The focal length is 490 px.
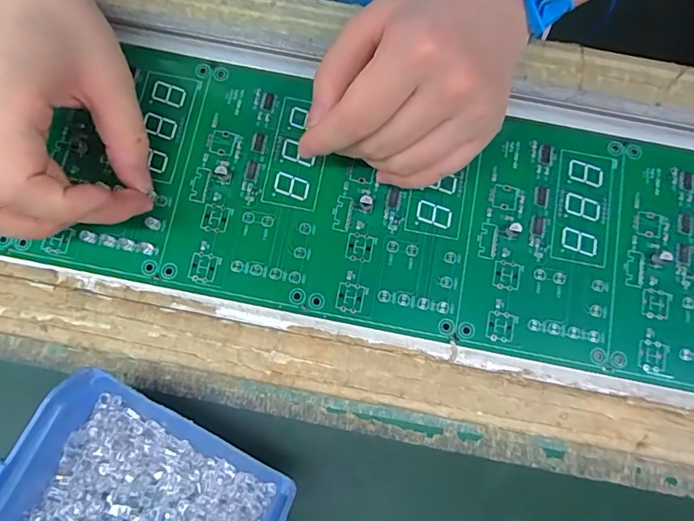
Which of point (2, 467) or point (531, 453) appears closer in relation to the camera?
point (2, 467)

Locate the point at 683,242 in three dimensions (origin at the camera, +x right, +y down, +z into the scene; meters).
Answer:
(0.177, -0.010, 0.264)

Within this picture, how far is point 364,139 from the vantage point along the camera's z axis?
0.727 feet

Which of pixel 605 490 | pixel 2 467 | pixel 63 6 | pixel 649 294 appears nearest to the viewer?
pixel 2 467

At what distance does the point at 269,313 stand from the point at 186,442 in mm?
68

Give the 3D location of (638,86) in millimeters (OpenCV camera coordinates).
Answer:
(158, -94, 269)

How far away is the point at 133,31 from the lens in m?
0.265

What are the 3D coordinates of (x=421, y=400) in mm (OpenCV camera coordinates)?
(35, 66, 236)

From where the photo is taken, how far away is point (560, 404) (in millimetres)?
238

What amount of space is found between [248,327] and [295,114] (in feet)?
0.388

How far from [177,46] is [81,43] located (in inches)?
2.58

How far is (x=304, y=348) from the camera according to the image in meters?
0.238

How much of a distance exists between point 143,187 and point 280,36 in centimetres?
10.9

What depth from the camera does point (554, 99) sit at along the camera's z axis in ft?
0.874

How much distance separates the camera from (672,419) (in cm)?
23.7

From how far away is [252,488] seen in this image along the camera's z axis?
8.24 inches

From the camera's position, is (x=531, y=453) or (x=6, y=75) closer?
(x=6, y=75)

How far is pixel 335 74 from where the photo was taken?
0.741ft

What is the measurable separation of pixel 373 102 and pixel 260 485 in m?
0.167

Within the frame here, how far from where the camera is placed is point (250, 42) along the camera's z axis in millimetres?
265

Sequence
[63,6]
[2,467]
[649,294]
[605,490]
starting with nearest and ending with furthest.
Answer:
[2,467], [63,6], [605,490], [649,294]

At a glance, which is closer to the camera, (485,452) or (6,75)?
(6,75)

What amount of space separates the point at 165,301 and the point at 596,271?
222 millimetres
